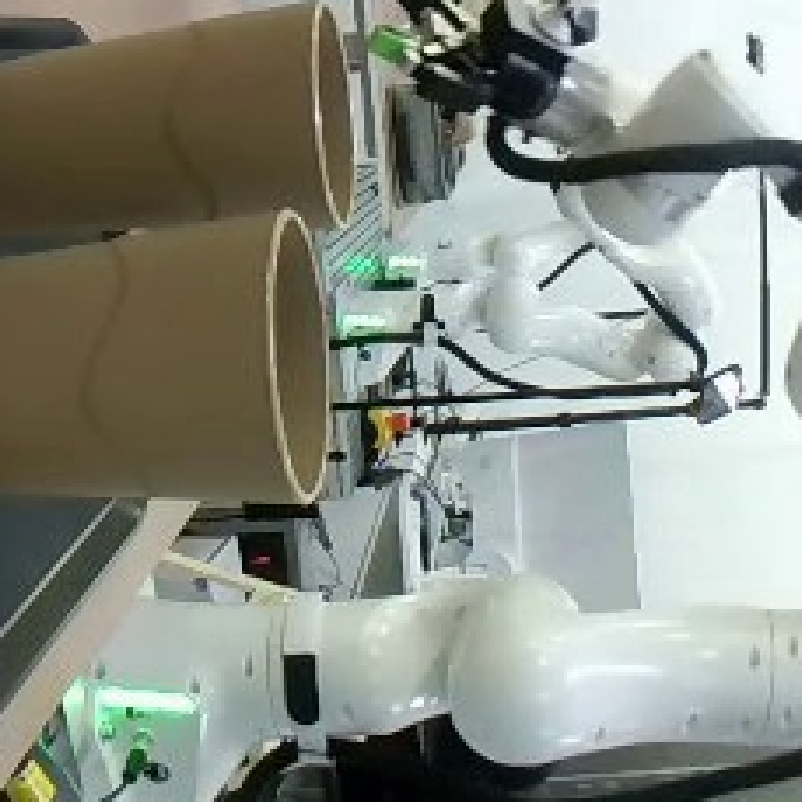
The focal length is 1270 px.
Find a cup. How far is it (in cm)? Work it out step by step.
Pixel: (141, 365)
Endpoints: (57, 253), (57, 492)
Span in pixels = 492 - 253 = 239 px
Actual span ≈ 6.9 cm
Depth = focal length · actual span / span in pixels = 1270 · 6.9 / 239 = 36.7 cm
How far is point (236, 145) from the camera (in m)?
0.42
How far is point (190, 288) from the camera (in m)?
0.34
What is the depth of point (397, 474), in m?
2.62
